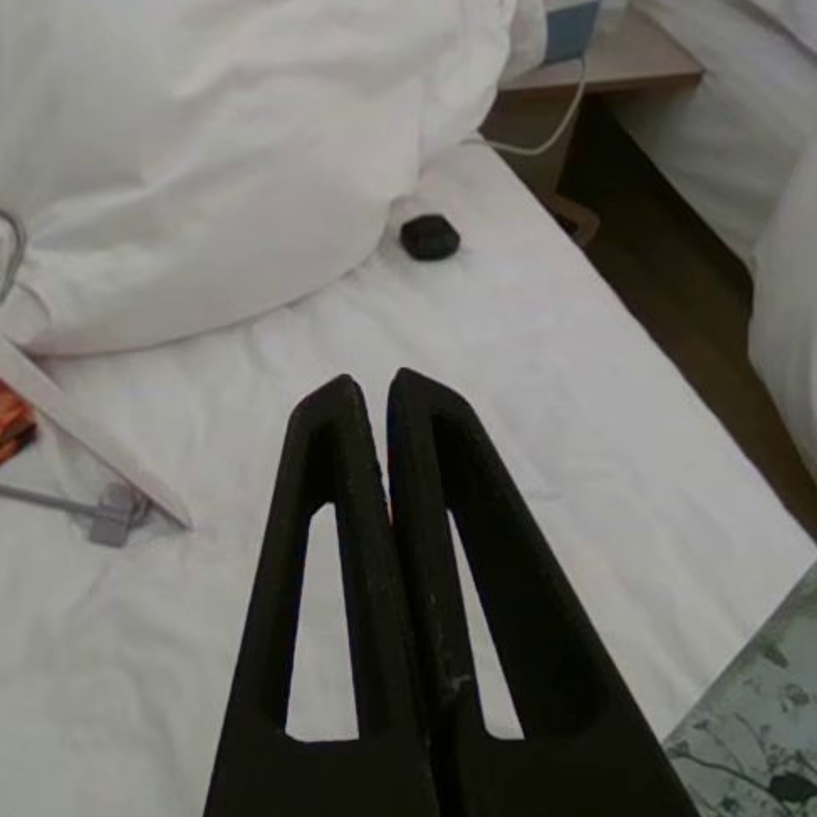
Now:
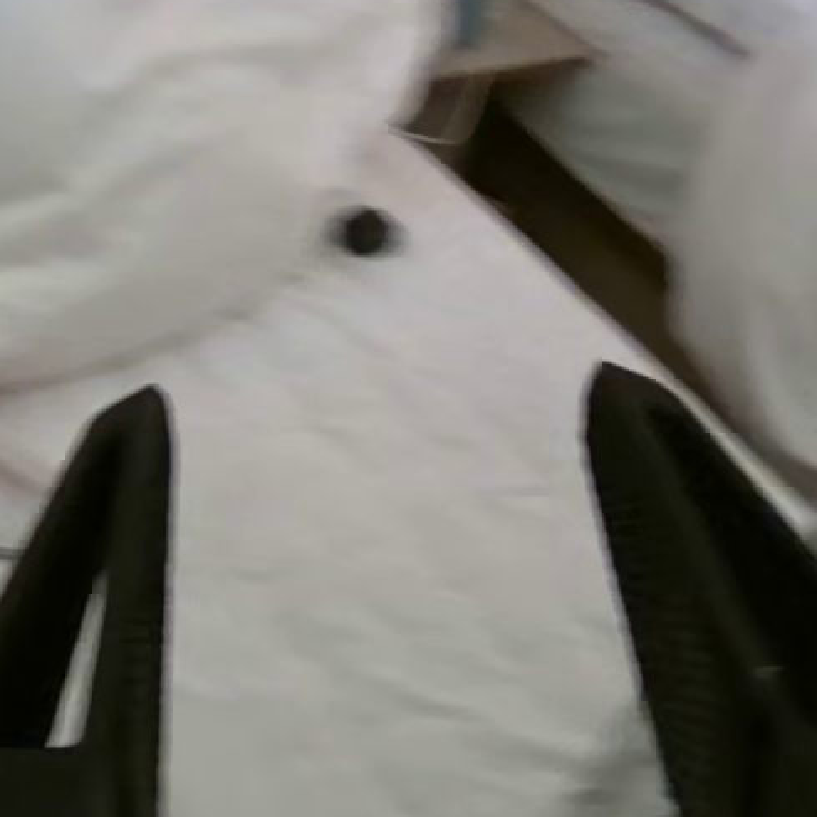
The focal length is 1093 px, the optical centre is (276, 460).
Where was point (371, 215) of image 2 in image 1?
[437, 221]
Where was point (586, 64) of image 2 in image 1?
[695, 82]
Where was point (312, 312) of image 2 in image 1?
[363, 310]
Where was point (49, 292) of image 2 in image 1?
[118, 274]
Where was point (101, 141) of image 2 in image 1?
[175, 143]
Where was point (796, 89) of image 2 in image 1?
out of view
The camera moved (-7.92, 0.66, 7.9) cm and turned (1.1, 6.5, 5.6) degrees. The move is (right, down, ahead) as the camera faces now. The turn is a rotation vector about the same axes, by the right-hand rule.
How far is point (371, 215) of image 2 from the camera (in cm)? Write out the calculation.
Same point in image 1: (437, 221)
Lens distortion: small
With the camera's turn undone = (437, 221) rotated by (-1.1, -6.5, -5.6) degrees = (289, 237)
Parallax in x = 289 - 371 = -82 px
Pixels from centre = 289 - 276 = 13 px
Depth = (focal length × move right - pixels from centre × move ahead) / parallax = (1093 × (-7.92) - 13 × 7.9) / (-82) = (-8656.56 - 102.7) / (-82) = -8759.26 / (-82) = 106.8 cm
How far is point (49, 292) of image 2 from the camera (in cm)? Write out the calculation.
Same point in image 1: (118, 274)
Lens distortion: small
With the camera's turn undone = (118, 274) rotated by (-1.1, -6.5, -5.6) degrees = (-27, 314)
Parallax in x = -27 - 49 = -76 px
Pixels from centre = -27 - 276 = -303 px
Depth = (focal length × move right - pixels from centre × move ahead) / parallax = (1093 × (-7.92) - (-303) × 7.9) / (-76) = (-8656.56 - (-2393.7)) / (-76) = -6262.86 / (-76) = 82.4 cm
